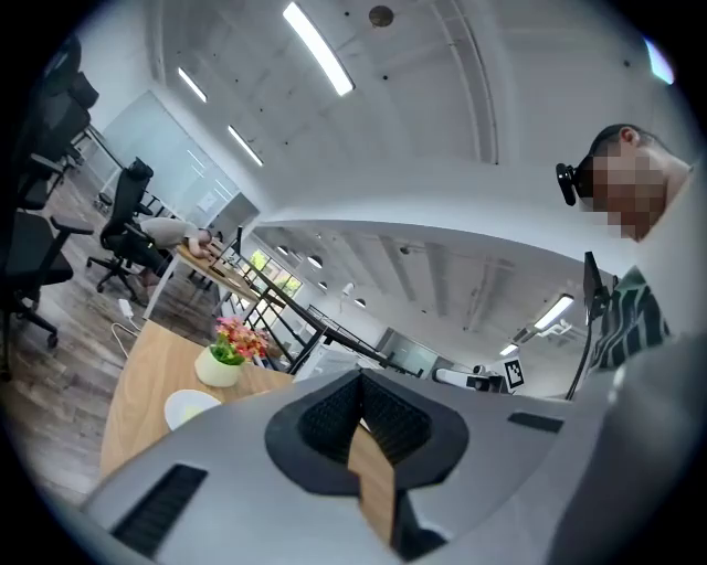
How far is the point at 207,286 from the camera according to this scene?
8.784ft

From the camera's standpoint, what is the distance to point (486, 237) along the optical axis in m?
1.010

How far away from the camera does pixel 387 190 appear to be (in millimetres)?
2017

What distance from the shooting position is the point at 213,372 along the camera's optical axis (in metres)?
0.313

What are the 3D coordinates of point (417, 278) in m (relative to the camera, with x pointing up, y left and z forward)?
(0.293, -1.983, 5.280)

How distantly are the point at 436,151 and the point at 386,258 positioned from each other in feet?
12.198

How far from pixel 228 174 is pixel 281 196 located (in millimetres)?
1665

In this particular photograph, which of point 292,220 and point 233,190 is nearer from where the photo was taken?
point 292,220

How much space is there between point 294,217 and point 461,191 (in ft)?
9.354

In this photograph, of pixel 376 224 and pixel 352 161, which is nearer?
pixel 376 224

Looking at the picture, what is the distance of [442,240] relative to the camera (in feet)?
4.324

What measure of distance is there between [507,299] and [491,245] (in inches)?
123.93

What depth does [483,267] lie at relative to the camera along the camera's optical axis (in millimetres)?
2760

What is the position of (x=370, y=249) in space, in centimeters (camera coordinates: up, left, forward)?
(126.6, -48.0, 551.2)

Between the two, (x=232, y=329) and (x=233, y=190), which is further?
(x=233, y=190)

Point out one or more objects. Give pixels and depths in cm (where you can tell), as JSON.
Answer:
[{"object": "flowers", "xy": [229, 351], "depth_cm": 32.2}, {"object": "plate", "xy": [187, 408]}]

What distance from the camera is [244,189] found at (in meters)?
3.736

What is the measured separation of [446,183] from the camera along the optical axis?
5.031 ft
